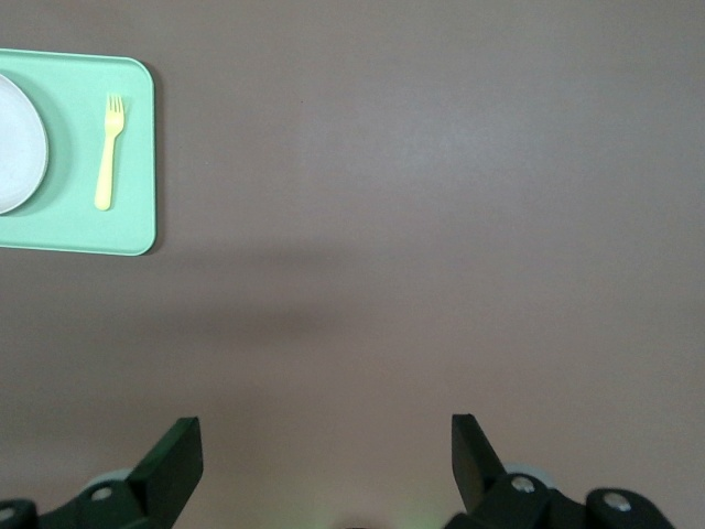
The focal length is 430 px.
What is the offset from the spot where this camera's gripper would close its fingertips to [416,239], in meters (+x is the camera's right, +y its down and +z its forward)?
(0.098, -0.097, 0.438)

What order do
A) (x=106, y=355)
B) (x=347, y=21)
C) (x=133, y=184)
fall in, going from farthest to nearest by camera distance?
(x=106, y=355), (x=133, y=184), (x=347, y=21)

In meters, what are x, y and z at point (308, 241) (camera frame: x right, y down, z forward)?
(-0.065, -0.035, 0.605)

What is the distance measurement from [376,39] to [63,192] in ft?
1.584

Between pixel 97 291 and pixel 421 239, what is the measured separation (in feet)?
1.573

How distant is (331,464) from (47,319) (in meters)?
0.483

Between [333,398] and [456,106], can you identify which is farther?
[333,398]

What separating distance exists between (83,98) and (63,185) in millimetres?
124

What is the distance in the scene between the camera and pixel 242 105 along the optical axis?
57.5 cm

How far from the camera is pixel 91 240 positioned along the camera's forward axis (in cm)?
60.8

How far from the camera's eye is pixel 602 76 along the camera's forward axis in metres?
0.559

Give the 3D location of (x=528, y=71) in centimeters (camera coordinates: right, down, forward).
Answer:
(22.9, -25.8, 56.0)

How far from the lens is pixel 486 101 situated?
1.862ft

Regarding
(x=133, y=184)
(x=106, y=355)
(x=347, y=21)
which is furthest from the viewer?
(x=106, y=355)

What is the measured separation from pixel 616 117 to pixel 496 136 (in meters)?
0.162

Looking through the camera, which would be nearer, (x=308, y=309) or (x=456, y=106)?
(x=456, y=106)

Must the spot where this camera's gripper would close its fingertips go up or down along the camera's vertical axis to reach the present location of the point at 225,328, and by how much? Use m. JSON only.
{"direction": "down", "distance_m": 0.033}

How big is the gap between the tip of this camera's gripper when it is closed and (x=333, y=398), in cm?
50.2

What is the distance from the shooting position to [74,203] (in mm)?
600

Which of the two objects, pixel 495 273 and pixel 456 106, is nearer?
pixel 456 106

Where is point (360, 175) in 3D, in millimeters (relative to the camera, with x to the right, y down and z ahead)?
(8, -125, 588)

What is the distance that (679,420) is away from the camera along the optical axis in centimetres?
63.8

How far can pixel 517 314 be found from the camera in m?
0.616

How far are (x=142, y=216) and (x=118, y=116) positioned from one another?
0.138 m

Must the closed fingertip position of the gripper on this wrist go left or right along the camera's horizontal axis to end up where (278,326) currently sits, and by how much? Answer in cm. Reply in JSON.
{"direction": "left", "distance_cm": 10.2}

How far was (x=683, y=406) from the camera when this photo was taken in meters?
0.634

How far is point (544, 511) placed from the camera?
0.095 meters
